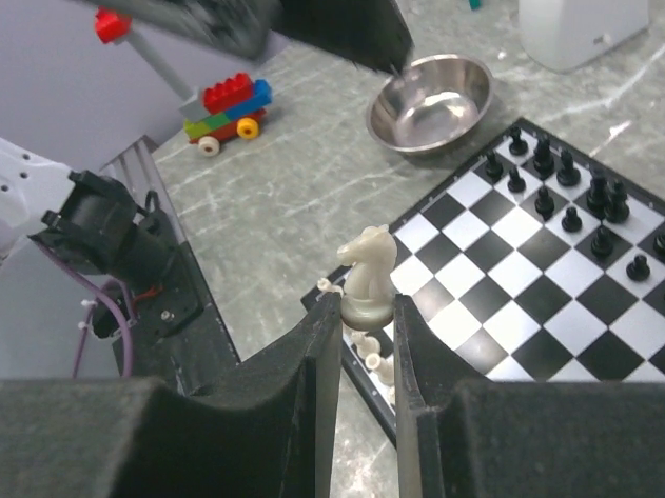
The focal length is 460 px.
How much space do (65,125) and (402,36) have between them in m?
0.715

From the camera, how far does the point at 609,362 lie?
29.3 centimetres

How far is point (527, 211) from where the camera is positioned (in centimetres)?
38.0

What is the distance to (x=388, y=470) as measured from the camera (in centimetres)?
34.5

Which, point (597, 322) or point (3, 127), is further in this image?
point (3, 127)

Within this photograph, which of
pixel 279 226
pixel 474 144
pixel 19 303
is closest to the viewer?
pixel 474 144

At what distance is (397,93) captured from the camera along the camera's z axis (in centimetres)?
52.4

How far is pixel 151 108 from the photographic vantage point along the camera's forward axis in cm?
75.3

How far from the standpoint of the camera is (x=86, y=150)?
763 mm

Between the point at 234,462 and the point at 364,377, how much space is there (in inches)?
13.20

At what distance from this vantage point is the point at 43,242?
474mm

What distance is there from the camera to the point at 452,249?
1.299ft

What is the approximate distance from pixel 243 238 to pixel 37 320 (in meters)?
0.315

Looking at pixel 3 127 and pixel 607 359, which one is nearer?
pixel 607 359

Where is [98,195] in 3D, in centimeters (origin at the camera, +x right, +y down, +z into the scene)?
(-22.8, -5.3, 47.8)

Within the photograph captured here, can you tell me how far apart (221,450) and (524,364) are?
0.316 m

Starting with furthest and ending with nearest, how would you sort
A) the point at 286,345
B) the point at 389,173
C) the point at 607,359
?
the point at 389,173
the point at 607,359
the point at 286,345

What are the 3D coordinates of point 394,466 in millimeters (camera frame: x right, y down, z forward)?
(48, 166, 344)

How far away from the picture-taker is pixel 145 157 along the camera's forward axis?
0.742 meters

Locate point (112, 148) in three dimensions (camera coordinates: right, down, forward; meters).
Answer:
(-0.347, -0.159, 0.768)

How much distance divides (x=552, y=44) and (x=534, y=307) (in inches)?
11.22

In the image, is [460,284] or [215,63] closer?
[460,284]

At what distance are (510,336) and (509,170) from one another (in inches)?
6.41
